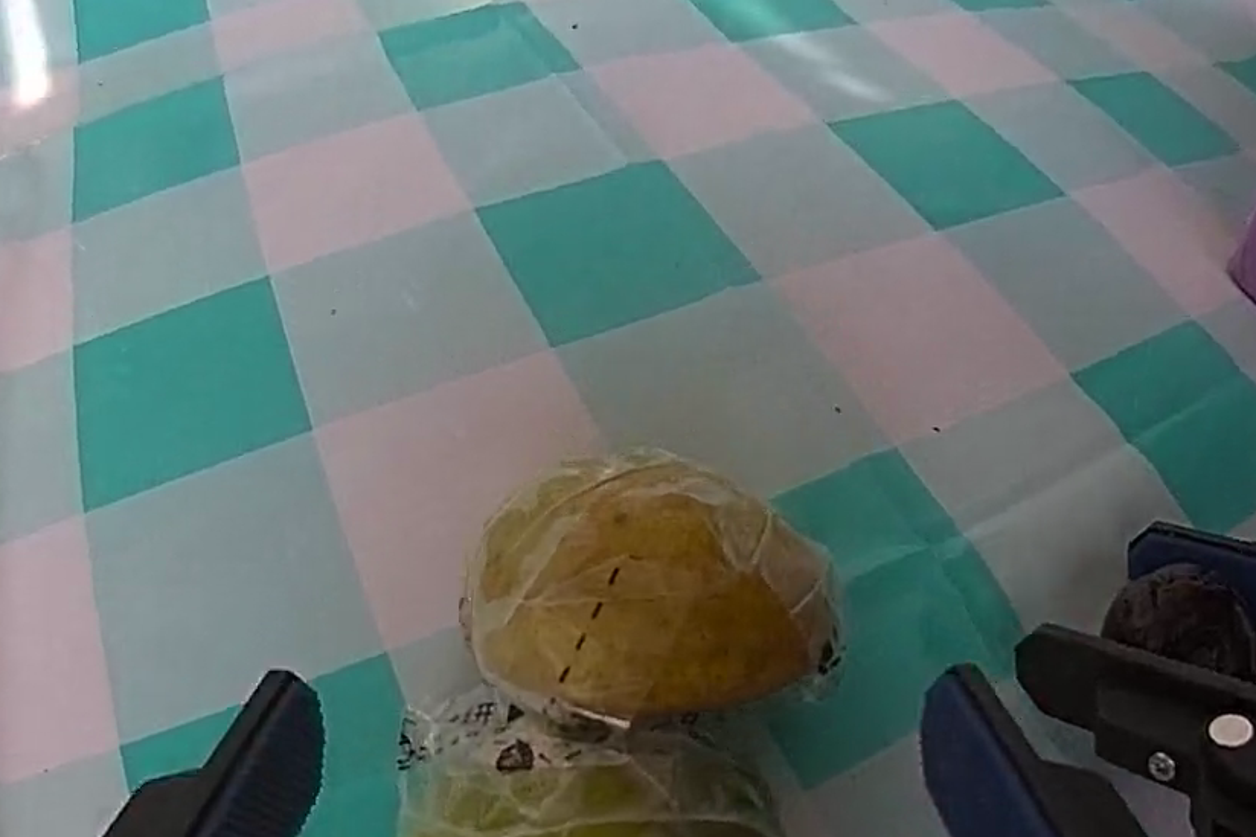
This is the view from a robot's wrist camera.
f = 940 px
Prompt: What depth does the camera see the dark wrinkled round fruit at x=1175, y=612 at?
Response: 14.5 centimeters

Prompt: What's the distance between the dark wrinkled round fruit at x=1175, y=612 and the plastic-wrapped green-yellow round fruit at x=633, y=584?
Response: 10.0 centimeters

